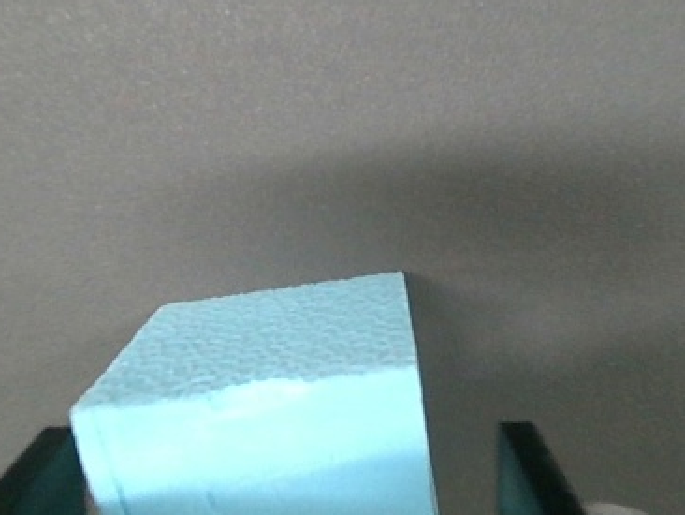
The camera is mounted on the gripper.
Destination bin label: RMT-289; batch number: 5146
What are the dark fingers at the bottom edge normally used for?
Gripping and picking things up
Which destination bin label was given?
The destination bin label is RMT-289.
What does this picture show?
A light blue block with a textured side sits on a plain grey surface, near the dark tips of a gripper.
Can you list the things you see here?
A light blue block, dark gripper fingers, a grey surface
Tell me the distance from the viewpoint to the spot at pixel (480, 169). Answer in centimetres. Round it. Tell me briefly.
The spot at pixel (480, 169) has a depth from the camera of 17 centimetres.
